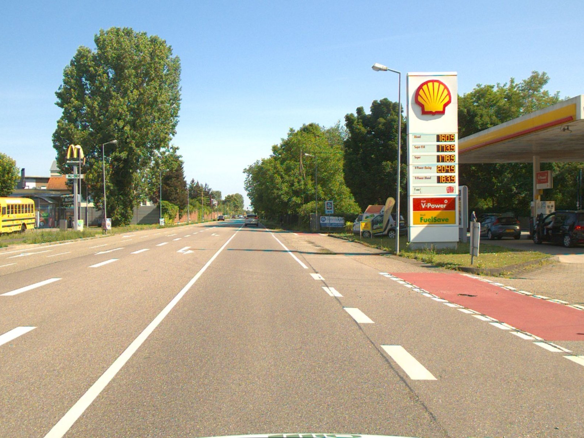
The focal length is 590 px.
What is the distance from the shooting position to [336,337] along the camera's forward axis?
7.31 metres

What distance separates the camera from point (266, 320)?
832 cm

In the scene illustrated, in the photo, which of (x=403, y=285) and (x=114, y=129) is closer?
(x=403, y=285)

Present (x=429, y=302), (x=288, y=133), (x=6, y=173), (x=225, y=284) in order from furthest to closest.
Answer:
(x=288, y=133) > (x=6, y=173) > (x=225, y=284) > (x=429, y=302)

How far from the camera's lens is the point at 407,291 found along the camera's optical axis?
1229 cm

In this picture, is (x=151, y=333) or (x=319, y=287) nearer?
(x=151, y=333)

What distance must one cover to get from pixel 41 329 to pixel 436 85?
20.0 m

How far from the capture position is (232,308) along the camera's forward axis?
9.47m

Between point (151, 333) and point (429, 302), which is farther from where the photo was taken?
point (429, 302)

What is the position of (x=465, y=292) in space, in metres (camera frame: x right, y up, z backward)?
(3.65, -1.47, -12.48)

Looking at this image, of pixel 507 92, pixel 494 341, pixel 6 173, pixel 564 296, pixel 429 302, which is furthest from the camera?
pixel 507 92

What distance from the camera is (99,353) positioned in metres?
6.39

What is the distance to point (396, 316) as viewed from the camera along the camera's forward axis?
896 centimetres

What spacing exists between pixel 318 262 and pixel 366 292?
7.42 meters

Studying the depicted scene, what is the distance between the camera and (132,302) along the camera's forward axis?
9991mm

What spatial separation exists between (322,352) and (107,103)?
7693cm

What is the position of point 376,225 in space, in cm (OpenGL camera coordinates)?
(520, -39, -3624)

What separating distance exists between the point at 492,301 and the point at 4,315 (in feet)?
27.4

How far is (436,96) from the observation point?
24.1 meters

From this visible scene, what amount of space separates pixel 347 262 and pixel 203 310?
1042cm

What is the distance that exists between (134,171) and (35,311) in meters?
71.3

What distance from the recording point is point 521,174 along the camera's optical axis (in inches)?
2086

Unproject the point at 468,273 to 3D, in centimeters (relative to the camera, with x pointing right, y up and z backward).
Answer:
(488, -144, -1639)
